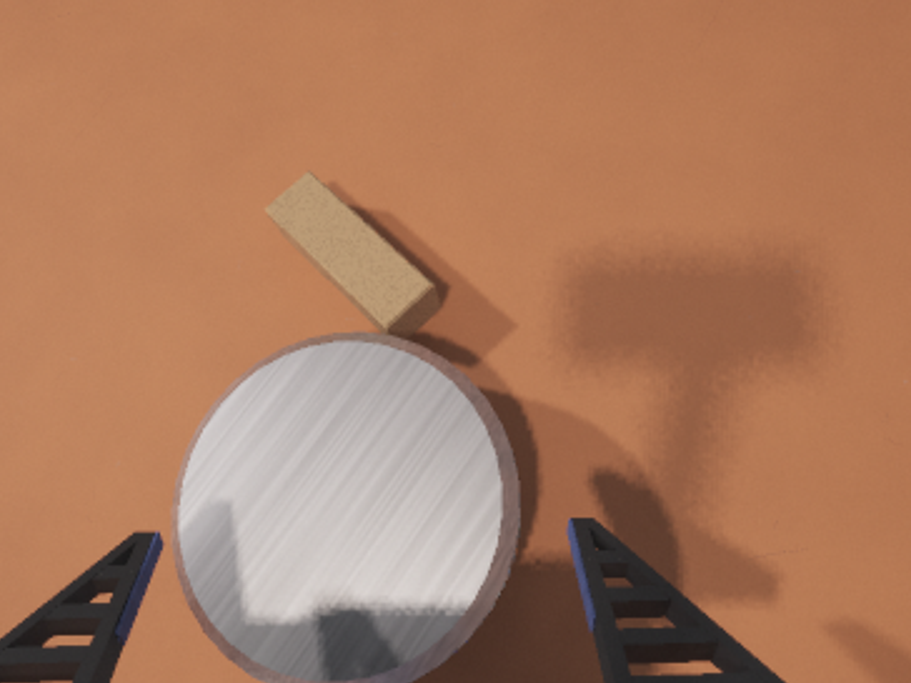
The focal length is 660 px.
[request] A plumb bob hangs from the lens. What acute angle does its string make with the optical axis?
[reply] 20 deg
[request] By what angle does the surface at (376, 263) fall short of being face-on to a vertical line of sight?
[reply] 0 deg
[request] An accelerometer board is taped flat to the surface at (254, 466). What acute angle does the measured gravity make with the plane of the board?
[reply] 90 deg
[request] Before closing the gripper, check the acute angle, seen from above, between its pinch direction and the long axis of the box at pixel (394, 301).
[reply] 48 deg
